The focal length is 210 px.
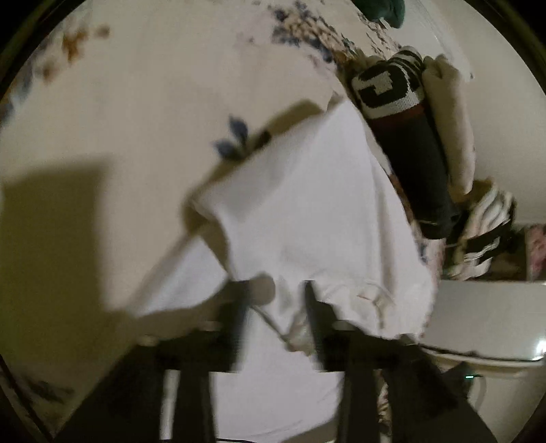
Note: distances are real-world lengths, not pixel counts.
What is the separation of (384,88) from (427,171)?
124 mm

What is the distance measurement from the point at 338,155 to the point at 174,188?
0.105 meters

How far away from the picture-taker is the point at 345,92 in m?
0.188

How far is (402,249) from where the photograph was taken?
0.683 feet

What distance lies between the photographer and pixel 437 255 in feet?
1.325

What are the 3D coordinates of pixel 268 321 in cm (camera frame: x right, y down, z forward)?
(-0.4, 5.3, 11.6)

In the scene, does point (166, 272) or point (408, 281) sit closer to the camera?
point (166, 272)

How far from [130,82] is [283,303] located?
0.534 ft

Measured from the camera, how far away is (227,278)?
0.328 ft

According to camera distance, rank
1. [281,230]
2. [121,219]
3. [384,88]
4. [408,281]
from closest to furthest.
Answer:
1. [121,219]
2. [281,230]
3. [384,88]
4. [408,281]

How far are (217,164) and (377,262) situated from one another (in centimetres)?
16.7

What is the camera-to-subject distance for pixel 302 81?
0.150 meters

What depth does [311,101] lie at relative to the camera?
156mm

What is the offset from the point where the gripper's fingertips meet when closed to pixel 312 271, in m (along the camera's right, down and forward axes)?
(0.024, -0.010, 0.001)

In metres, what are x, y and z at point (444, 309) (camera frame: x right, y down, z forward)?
(1.948, 0.893, 1.698)

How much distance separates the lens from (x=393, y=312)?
217mm

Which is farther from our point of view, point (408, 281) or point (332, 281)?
point (408, 281)

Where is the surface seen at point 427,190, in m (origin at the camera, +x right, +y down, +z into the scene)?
(0.214, -0.059, 0.234)

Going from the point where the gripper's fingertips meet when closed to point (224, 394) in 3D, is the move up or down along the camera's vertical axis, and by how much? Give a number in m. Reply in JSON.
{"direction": "down", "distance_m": 0.075}

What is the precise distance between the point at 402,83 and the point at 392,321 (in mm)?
284

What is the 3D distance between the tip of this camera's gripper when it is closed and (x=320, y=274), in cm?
3.2

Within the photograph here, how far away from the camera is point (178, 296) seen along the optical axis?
0.091 meters

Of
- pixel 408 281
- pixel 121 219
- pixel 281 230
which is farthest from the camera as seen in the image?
pixel 408 281

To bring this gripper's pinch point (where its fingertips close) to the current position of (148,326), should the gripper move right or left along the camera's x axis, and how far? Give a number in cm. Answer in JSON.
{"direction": "left", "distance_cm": 6.3}

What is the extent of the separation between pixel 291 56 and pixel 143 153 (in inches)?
6.30

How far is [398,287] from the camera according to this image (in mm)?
216

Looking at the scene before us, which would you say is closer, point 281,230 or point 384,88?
point 281,230
